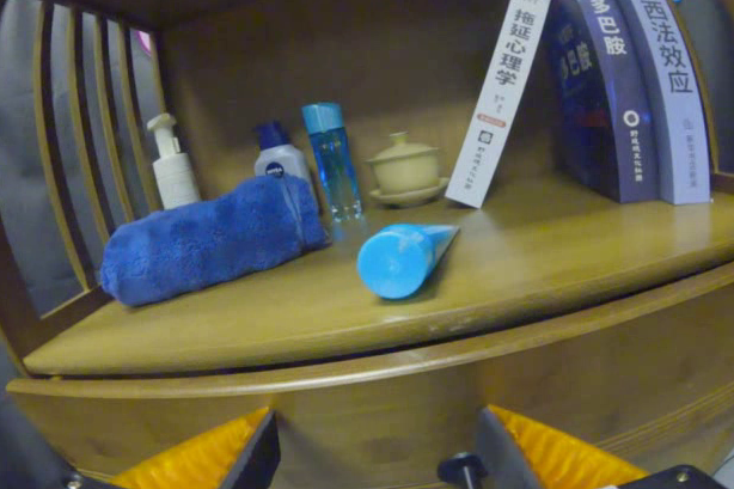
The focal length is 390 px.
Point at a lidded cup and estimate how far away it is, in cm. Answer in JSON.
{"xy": [404, 167], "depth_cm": 37.5}
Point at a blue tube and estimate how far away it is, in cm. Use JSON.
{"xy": [404, 256], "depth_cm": 16.8}
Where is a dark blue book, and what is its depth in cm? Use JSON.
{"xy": [601, 78], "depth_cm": 22.5}
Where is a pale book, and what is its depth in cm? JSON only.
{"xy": [668, 78], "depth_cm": 18.5}
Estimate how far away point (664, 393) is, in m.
0.142
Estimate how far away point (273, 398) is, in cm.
14.0
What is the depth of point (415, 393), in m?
0.138
